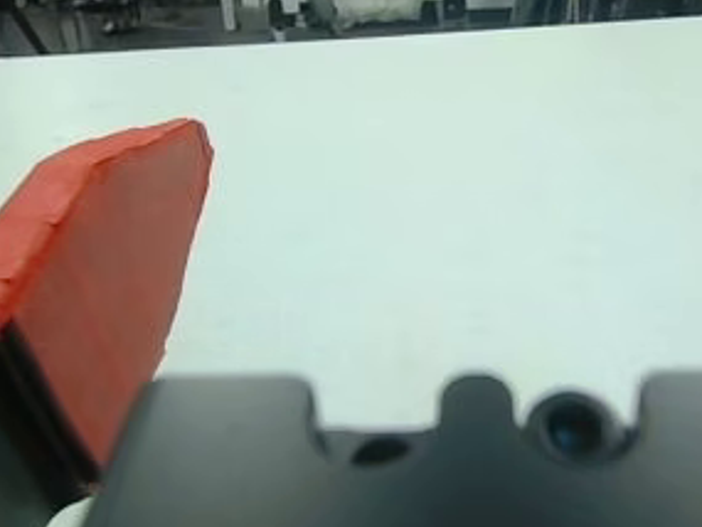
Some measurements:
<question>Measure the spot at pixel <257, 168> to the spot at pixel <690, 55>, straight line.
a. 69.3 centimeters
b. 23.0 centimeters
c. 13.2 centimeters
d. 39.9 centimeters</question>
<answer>d</answer>
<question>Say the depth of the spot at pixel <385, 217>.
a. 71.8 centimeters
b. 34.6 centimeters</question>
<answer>b</answer>
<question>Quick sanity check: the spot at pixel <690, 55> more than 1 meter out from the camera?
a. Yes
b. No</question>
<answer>b</answer>
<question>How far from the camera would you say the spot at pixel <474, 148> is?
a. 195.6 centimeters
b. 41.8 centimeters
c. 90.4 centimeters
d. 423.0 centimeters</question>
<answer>b</answer>
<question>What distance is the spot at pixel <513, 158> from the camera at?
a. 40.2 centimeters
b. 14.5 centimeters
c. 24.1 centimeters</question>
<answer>a</answer>
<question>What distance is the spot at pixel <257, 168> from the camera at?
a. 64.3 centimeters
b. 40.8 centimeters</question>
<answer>b</answer>
